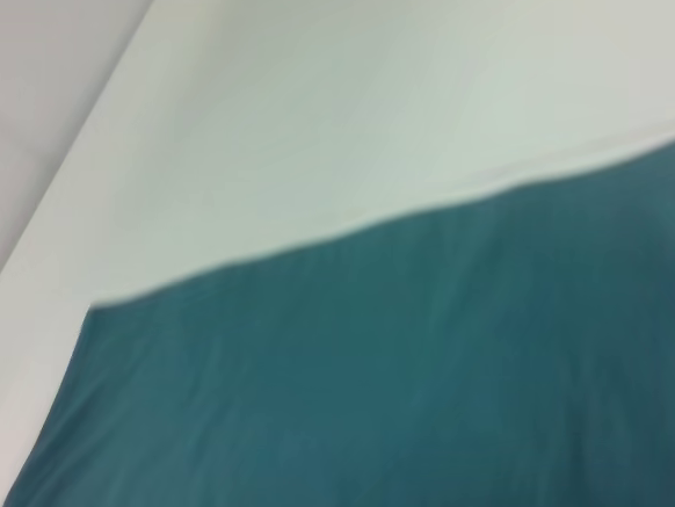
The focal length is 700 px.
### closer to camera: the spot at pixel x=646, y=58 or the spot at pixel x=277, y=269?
the spot at pixel x=646, y=58

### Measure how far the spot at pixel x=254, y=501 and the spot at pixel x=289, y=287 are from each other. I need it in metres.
around 0.148 m

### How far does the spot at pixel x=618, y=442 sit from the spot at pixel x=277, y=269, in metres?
around 0.277 m

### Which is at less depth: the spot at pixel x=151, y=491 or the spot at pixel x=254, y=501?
the spot at pixel x=254, y=501

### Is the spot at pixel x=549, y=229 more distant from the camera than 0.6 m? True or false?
false

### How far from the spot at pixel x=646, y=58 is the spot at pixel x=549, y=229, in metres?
around 0.115 m

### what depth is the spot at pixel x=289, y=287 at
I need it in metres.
around 0.482 m

